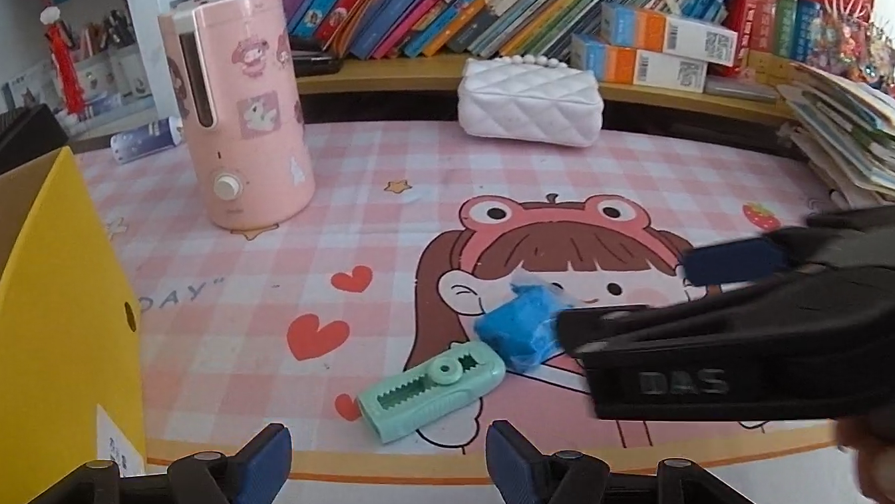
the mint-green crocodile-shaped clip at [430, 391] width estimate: 2.5 cm
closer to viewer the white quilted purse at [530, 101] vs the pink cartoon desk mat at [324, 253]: the pink cartoon desk mat
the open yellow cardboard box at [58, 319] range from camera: 15.4 cm
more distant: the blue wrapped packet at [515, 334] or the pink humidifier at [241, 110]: the pink humidifier
